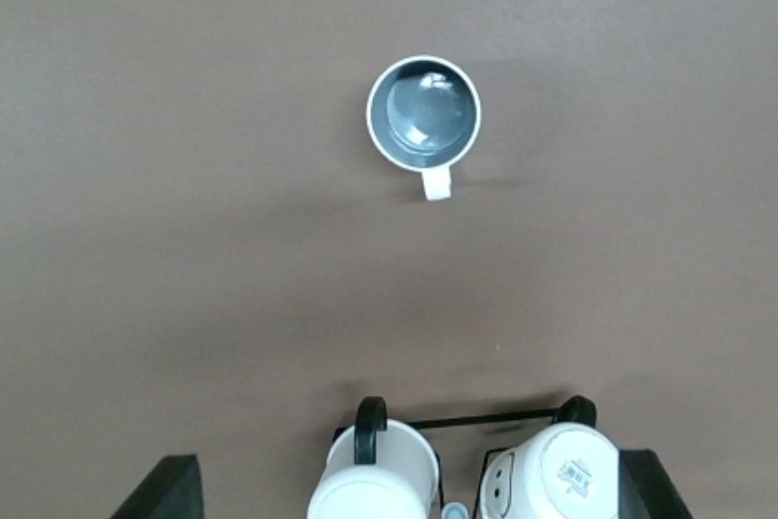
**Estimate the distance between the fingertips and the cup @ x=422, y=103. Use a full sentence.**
Measured from the fingertips, the cup @ x=422, y=103 is 17.5in away.

